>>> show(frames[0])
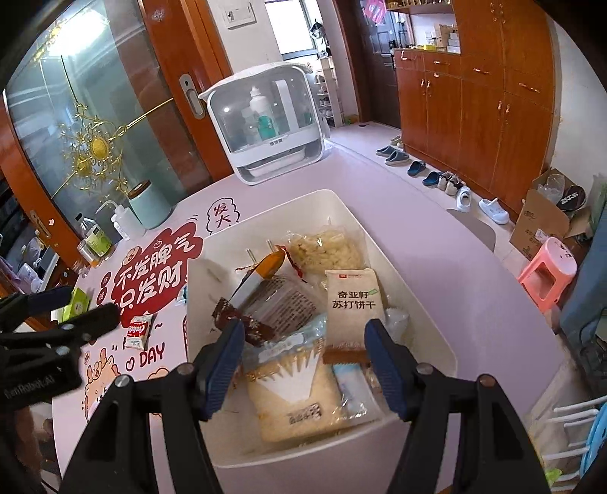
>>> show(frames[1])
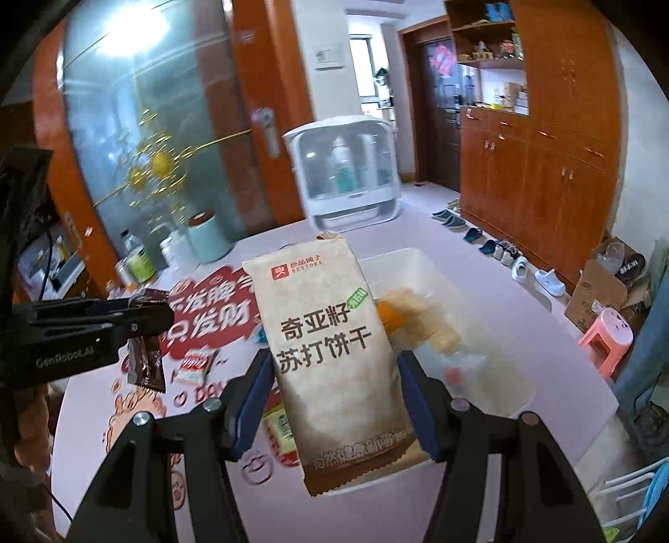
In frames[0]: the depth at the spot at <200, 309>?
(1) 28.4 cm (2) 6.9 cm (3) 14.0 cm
(1)

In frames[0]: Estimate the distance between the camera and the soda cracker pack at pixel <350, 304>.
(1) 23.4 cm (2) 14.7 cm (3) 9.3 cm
(1)

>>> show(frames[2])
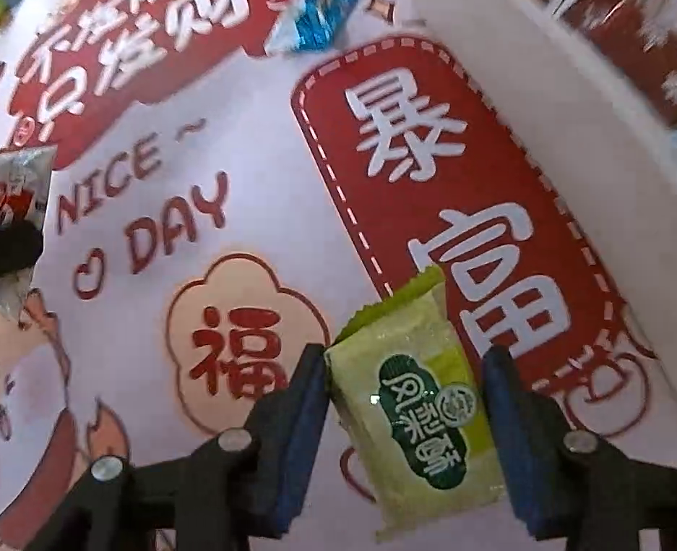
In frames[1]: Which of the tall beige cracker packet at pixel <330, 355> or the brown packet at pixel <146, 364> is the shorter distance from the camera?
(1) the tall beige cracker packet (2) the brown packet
(1)

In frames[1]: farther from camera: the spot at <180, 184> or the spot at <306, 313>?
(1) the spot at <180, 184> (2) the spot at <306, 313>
(1)

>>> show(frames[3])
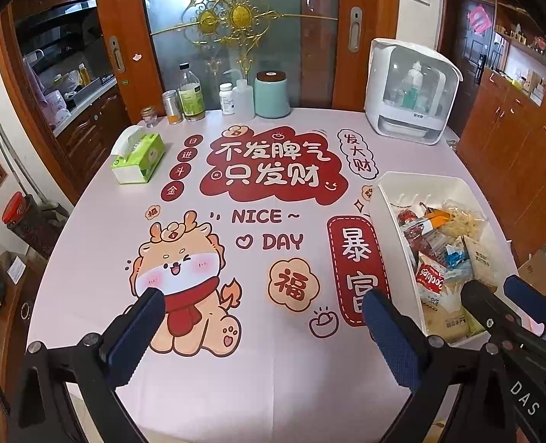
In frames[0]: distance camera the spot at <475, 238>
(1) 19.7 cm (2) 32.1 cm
(2)

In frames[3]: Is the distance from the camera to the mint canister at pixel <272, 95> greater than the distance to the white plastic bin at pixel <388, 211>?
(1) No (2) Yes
(2)

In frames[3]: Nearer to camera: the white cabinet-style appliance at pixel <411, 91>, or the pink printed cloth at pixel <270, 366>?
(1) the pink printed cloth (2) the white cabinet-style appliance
(1)

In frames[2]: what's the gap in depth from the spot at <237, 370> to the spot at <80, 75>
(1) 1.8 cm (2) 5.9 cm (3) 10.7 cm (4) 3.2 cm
(3)

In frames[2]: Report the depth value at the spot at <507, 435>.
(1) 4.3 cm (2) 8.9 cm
(2)

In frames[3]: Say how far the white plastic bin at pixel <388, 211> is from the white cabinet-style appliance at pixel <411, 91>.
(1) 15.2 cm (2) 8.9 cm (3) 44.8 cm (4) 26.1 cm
(3)

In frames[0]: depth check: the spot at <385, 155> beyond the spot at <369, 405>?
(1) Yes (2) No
(1)

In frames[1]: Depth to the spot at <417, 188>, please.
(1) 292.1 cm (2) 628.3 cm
(1)

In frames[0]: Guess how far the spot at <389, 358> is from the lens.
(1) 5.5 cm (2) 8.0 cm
(2)

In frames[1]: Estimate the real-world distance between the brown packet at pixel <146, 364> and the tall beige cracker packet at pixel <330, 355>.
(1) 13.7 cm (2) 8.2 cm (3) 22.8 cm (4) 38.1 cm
(1)

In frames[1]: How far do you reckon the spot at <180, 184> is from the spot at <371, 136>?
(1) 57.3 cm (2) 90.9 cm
(1)

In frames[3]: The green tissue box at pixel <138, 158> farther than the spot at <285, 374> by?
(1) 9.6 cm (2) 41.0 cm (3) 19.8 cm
(3)

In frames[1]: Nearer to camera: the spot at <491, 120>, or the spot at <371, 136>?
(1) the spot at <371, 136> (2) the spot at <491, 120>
(1)

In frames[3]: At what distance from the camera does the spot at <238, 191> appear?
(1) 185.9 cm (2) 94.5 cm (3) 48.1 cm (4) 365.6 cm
(3)

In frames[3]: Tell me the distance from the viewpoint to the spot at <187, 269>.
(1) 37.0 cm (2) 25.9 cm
(1)

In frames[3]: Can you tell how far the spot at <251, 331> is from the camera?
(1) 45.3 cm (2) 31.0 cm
(2)

